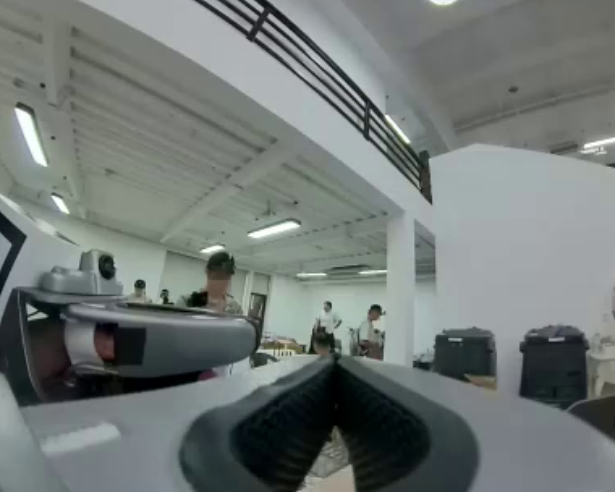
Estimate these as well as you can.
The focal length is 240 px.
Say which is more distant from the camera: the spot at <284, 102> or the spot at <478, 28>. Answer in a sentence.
The spot at <478, 28>, it's more distant.
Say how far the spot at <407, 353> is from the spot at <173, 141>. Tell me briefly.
Best guess: 10.1 feet.
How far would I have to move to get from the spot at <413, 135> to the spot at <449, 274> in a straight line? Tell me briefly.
Somewhere around 14.9 feet.
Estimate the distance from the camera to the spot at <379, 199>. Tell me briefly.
7.8 feet or so.
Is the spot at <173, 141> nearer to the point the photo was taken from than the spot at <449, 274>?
Yes.
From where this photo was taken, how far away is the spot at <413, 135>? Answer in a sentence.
Its depth is about 18.6 feet.
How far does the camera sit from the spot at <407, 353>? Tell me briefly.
Approximately 7.0 feet.
